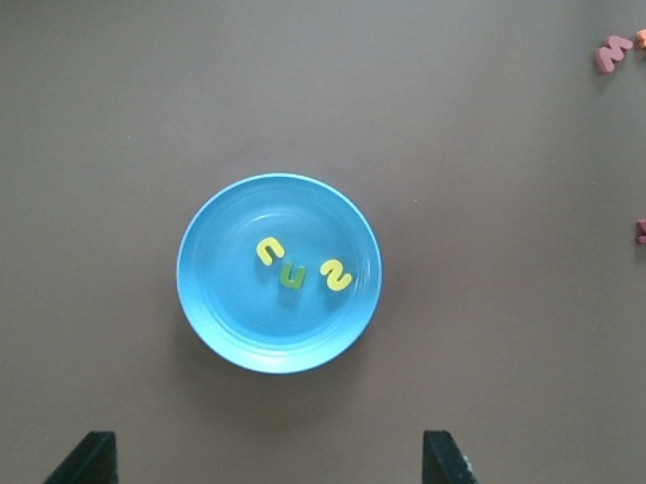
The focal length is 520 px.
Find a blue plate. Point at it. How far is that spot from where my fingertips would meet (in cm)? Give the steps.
Where the fingertips would meet: at (271, 442), depth ≈ 16.4 cm
Blue plate: at (207, 321), depth ≈ 51.1 cm
Ahead = object depth − fingertip depth = 51.1 − 16.4 = 34.7 cm
Right of the fingertips ≈ -8.5 cm
Down from the fingertips ≈ 1.2 cm
Distance = √(ahead² + right² + down²) = √(34.7² + (-8.5)² + 1.2²) = 35.7 cm
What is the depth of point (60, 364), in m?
0.525
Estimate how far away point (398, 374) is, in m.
0.551
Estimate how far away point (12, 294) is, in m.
0.511
